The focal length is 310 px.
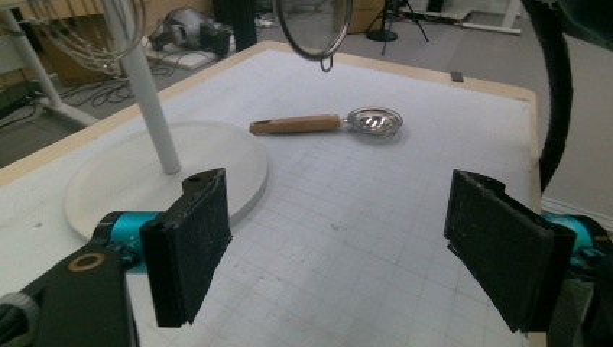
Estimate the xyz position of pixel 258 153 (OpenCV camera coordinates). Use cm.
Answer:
(-5.7, -2.2, 36.6)

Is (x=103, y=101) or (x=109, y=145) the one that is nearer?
(x=109, y=145)

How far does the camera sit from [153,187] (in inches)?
12.71

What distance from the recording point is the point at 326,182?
34.3 centimetres

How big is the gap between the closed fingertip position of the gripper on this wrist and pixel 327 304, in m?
0.155

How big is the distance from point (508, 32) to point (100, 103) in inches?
130.79

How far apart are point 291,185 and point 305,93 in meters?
0.224

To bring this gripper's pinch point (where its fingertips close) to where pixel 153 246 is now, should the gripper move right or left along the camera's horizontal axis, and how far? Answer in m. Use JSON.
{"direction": "left", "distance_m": 0.042}

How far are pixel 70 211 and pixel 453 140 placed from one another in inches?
17.22

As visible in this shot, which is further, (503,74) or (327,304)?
(503,74)

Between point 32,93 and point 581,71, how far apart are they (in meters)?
3.432

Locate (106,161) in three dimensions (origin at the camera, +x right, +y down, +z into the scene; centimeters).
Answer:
(-22.8, -1.4, 35.4)

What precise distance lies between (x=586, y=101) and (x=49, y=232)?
241.8cm

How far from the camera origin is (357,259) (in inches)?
10.56

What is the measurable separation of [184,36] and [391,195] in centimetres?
240.1

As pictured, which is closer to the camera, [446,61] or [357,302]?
[357,302]

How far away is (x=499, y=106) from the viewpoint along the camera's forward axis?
0.479 metres

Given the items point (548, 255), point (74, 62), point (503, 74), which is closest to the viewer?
point (548, 255)

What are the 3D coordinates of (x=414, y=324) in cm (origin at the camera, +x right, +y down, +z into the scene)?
(7.8, 10.9, 22.6)

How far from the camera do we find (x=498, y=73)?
218.4 cm

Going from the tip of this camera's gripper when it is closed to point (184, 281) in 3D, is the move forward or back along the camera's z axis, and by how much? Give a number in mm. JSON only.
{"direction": "back", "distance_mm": 42}

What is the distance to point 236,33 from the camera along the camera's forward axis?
4.689 ft

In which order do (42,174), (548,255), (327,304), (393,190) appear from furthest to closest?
(42,174), (393,190), (327,304), (548,255)

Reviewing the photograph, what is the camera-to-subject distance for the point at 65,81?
1.936 meters

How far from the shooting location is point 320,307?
0.773ft

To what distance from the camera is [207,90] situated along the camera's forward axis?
1.706 feet

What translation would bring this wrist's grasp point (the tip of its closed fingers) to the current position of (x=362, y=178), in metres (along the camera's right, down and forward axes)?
(0.052, -0.002, 0.236)
